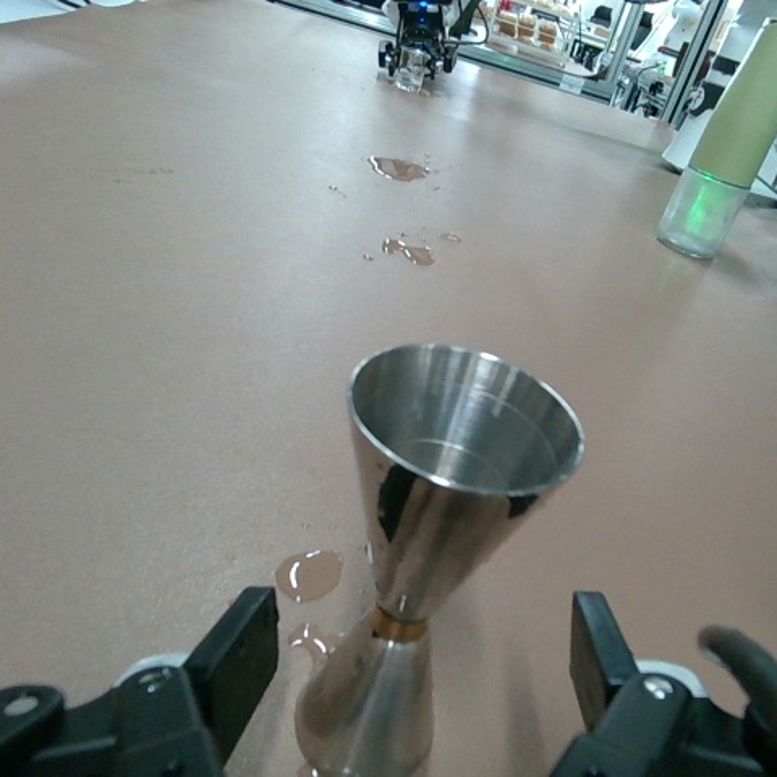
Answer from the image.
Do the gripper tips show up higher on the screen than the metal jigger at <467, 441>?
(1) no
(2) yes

(1)

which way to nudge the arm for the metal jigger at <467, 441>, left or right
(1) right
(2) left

(1)

